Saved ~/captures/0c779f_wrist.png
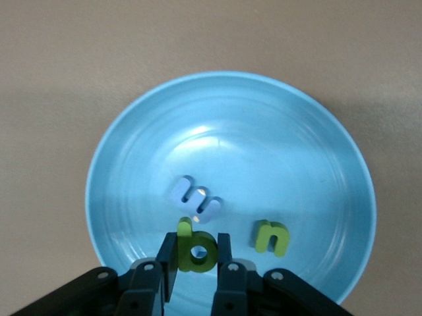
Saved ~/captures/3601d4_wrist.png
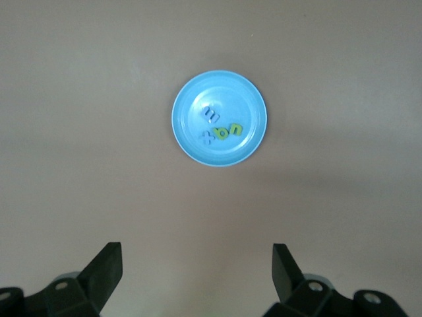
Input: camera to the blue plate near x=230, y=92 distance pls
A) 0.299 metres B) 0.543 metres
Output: B)
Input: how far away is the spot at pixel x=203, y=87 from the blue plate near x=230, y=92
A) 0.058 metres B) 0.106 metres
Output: A)
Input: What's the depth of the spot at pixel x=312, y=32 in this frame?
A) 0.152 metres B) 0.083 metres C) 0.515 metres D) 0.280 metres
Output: C)
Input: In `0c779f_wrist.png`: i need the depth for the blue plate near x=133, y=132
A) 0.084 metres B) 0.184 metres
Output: B)
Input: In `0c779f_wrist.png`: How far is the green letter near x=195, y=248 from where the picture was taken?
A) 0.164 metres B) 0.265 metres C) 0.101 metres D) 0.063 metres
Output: A)
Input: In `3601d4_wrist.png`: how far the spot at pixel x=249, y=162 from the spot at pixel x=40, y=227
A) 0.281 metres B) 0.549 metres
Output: B)
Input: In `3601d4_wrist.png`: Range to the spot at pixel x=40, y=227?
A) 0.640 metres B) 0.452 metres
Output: A)
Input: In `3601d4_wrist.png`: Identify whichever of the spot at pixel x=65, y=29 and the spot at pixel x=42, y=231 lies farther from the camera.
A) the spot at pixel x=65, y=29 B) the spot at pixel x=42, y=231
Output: B)
